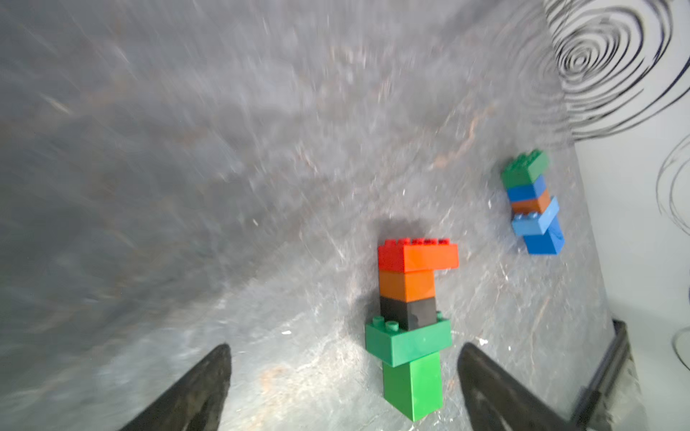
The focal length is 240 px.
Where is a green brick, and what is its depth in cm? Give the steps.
Position in the image: (413, 383)
Edge pixels: (384, 390), (442, 385)
Size in the image = sqrt((442 - 384)**2 + (390 - 385)**2) = 58 px
Physical size ~ 4.4 cm
Distance = focal length * physical size / size in the image = 240 * 4.4 / 58 = 18.2 cm
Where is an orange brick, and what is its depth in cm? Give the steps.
Position in the image: (403, 286)
Edge pixels: (379, 286), (434, 286)
Size in the image = 434 - 379 = 55 px
Physical size ~ 4.3 cm
Distance = focal length * physical size / size in the image = 240 * 4.3 / 55 = 18.8 cm
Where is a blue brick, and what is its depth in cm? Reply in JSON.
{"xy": [542, 244], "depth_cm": 31.9}
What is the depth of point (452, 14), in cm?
30.0
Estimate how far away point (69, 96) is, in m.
0.120
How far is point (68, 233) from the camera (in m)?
0.115
